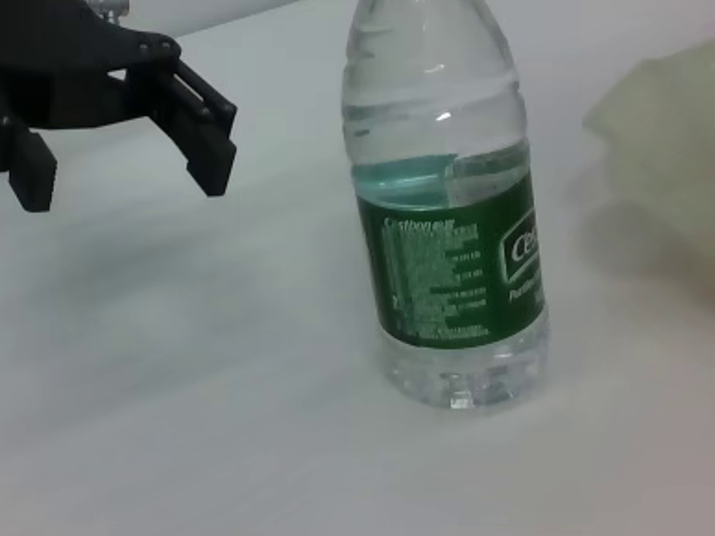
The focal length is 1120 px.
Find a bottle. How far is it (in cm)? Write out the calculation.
Location: (435, 117)
Edge pixels: (352, 161), (525, 132)
Span in pixels = √((525 − 352)² + (161 − 132)²) = 175 px
Real span ≈ 5.7 cm
Distance from the camera = focal length × real span ÷ span in pixels = 1120 × 5.7 ÷ 175 = 36.5 cm
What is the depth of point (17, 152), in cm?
36.4
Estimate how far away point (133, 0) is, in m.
0.905
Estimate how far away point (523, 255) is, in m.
0.374
